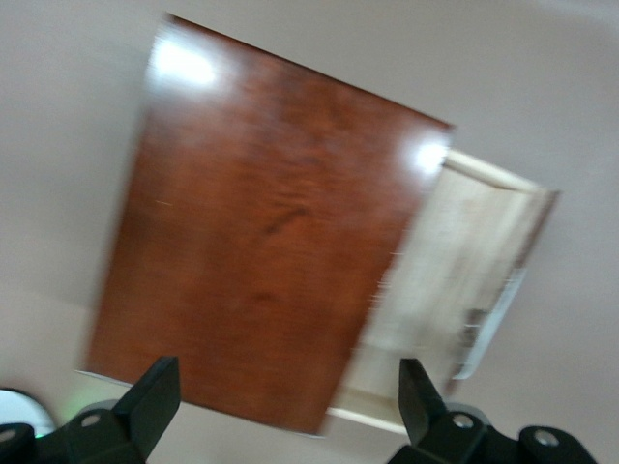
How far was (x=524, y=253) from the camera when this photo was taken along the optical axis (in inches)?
15.25

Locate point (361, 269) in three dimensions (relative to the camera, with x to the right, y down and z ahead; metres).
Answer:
(0.046, 0.031, 0.352)

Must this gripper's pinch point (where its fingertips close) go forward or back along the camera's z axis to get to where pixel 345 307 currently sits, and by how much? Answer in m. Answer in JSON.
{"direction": "forward", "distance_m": 0.196}

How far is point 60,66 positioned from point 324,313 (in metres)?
0.482

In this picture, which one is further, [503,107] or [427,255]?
[503,107]

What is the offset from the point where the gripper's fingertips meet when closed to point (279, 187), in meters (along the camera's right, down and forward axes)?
(-0.019, -0.106, 0.169)

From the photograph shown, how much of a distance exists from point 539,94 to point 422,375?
547mm

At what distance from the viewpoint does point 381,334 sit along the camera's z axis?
1.615 feet

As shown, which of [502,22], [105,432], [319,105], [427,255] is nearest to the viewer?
[105,432]

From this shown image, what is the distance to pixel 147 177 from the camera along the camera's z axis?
1.077 feet

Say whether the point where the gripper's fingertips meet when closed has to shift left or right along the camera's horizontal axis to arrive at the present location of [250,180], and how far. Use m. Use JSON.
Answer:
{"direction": "left", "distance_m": 0.045}

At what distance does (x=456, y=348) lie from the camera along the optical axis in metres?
0.434

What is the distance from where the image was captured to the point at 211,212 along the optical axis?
336 mm

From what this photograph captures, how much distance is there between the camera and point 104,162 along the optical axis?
52.8 centimetres

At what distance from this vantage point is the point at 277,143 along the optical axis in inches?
12.78

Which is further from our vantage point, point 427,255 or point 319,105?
point 427,255

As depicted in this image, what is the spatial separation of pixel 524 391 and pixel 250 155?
2.038 feet

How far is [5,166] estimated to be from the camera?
52.4 cm

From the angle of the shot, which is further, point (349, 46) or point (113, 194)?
point (113, 194)

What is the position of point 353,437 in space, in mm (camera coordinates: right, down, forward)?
(70, 345, 638)

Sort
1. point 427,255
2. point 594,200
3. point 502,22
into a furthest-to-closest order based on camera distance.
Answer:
point 594,200, point 502,22, point 427,255

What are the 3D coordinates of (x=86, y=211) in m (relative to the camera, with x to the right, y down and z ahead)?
(-0.329, -0.036, 0.542)

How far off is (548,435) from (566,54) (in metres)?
0.596

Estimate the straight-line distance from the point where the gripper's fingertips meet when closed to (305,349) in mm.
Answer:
210

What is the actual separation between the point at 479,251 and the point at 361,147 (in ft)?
0.703

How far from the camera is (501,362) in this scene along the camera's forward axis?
0.624 meters

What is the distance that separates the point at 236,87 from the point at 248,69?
0.058 feet
